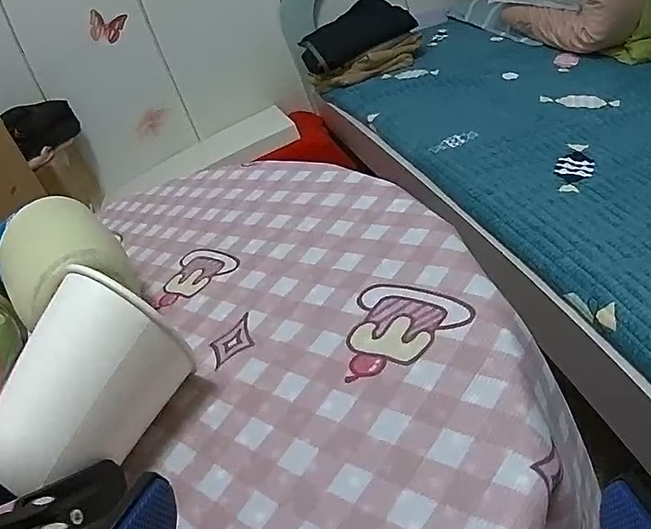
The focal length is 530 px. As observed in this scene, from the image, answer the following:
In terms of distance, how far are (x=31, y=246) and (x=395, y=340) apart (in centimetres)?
20.3

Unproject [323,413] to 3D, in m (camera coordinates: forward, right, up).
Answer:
(0.185, -0.001, -0.053)

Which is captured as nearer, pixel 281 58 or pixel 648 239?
pixel 648 239

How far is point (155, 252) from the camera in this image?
34.7 cm

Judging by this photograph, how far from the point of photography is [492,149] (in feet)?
2.86

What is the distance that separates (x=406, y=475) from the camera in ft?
0.50

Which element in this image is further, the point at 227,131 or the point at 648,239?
the point at 227,131

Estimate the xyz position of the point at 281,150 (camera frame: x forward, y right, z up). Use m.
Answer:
(1.366, -0.118, 0.301)

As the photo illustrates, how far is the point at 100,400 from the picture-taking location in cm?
17.5

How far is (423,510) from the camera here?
0.460 ft

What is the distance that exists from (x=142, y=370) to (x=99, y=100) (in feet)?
5.08

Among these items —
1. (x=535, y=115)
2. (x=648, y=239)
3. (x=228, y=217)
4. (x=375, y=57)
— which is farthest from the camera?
(x=375, y=57)

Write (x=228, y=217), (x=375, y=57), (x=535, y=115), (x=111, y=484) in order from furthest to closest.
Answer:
1. (x=375, y=57)
2. (x=535, y=115)
3. (x=228, y=217)
4. (x=111, y=484)

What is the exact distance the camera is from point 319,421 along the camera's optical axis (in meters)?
0.18

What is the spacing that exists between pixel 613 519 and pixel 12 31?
5.754ft

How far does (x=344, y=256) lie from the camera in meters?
0.26

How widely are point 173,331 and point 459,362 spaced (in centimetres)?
10.6

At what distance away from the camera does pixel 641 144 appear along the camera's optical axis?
74.0 cm

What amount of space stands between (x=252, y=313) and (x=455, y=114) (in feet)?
2.96

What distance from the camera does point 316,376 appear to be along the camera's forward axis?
201 mm

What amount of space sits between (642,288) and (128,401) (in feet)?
1.77

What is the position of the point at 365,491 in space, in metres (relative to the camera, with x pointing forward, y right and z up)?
(0.153, 0.011, -0.071)
